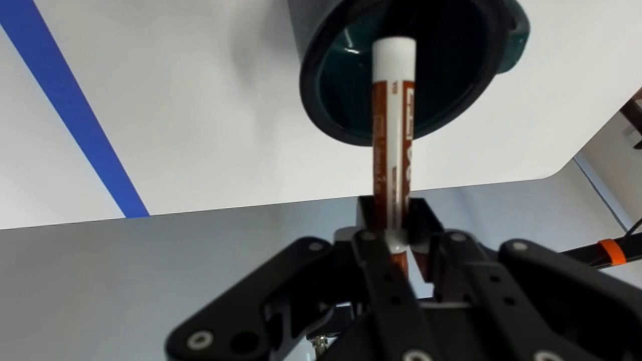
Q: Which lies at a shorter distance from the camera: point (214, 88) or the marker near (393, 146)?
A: marker near (393, 146)
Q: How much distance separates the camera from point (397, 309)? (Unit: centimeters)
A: 8.5
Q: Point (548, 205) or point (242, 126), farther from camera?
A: point (548, 205)
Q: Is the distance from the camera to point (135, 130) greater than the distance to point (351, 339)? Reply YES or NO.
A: YES
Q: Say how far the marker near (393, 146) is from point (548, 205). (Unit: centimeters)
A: 140.1
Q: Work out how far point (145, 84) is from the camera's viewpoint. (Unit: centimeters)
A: 26.2
